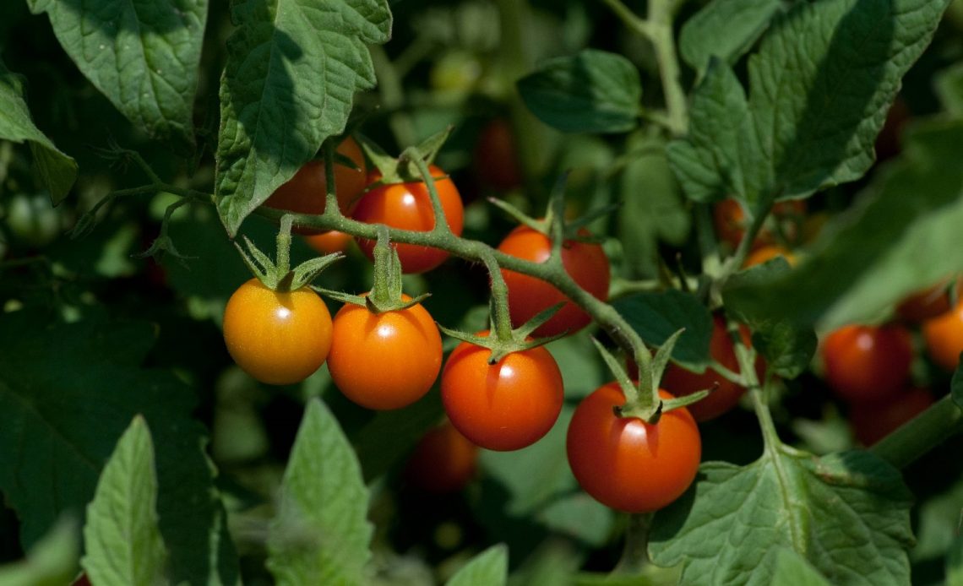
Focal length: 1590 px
(1) Depth of the cherry tomato at (632, 453) from the viewer? [m]
Solution: Roughly 0.340 m.
(2) Width across the yellow-orange tomato at (384, 355), please. [m]
Solution: 0.024 m wide.
(3) how far the yellow-orange tomato at (384, 355) from the tomato calyx at (282, 262)
[m]
Solution: Around 0.028 m, point to point.
(4) What width must the gripper clear to close on the cherry tomato at (632, 453)? [m]
Solution: 0.027 m, roughly.
(5) Would you mind estimating how wide the tomato calyx at (282, 262) is? [m]
Solution: It measures about 0.022 m.
